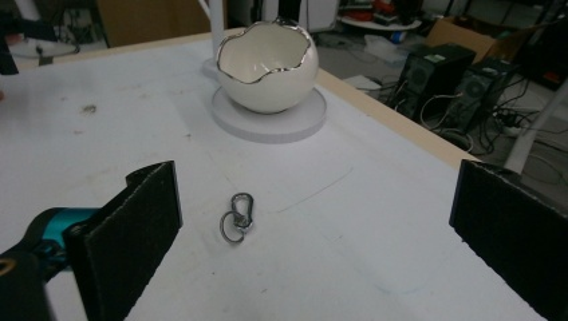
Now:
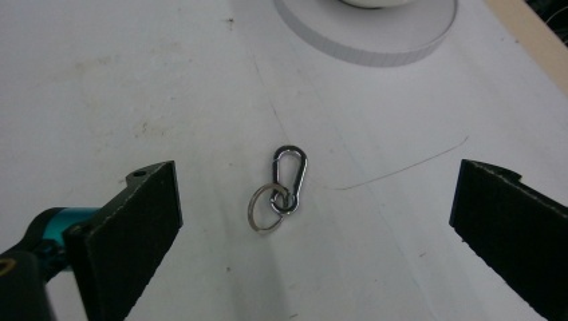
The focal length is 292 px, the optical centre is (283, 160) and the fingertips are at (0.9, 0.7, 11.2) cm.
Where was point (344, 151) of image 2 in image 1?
[277, 190]
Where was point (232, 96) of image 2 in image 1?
[197, 175]
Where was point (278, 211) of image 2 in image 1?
[240, 228]
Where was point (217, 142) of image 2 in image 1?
[192, 201]
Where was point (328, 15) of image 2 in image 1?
[250, 121]
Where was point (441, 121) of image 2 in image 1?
[334, 163]
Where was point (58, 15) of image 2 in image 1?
[71, 151]
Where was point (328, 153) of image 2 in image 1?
[267, 193]
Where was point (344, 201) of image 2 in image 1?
[283, 217]
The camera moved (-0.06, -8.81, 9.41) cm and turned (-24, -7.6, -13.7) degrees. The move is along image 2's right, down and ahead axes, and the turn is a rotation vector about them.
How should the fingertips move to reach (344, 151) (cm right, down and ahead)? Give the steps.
Match in image 1: (277, 190)
Lens distortion: small
With the camera's turn undone = (277, 190) rotated by (24, 7.6, 13.7) degrees = (325, 68)
Shift in y = 68 - 151 = -83 px
Pixels from centre = 68 - 160 = -92 px
Depth = (focal length * move down - pixels from centre * move ahead) / shift = (292 * (-8.81) - (-92) * 9.41) / (-83) = (-2572.52 - (-865.72)) / (-83) = -1706.8 / (-83) = 20.6 cm
Right of the camera = (x - centre x) * depth / focal length = (344 - 283) * 20.6 / 292 = 4.3 cm
Down from the camera = (y - centre y) * depth / focal length = (151 - 160) * 20.6 / 292 = -0.6 cm
From the fingertips = (right, down, depth) - fingertips = (4.3, -0.6, 20.6) - (0.9, 0.7, 11.2) = (3.4, -1.3, 9.4) cm
If I closed now, would that point be between the fingertips? no
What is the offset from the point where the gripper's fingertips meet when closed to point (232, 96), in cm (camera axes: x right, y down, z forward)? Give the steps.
Match in image 1: (197, 175)
Lens distortion: small
With the camera's turn undone = (197, 175) rotated by (24, 7.6, 13.7) degrees = (247, 32)
Shift in y = 32 - 96 = -64 px
Pixels from centre = 32 - 160 = -128 px
Depth = (focal length * move down - pixels from centre * move ahead) / shift = (292 * (-8.81) - (-128) * 9.41) / (-64) = (-2572.52 - (-1204.48)) / (-64) = -1368.04 / (-64) = 21.4 cm
Right of the camera = (x - centre x) * depth / focal length = (232 - 283) * 21.4 / 292 = -3.7 cm
Down from the camera = (y - centre y) * depth / focal length = (96 - 160) * 21.4 / 292 = -4.7 cm
From the fingertips = (right, down, depth) - fingertips = (-3.7, -4.7, 21.4) - (0.9, 0.7, 11.2) = (-4.6, -5.4, 10.2) cm
If I closed now, would that point be between the fingertips? no
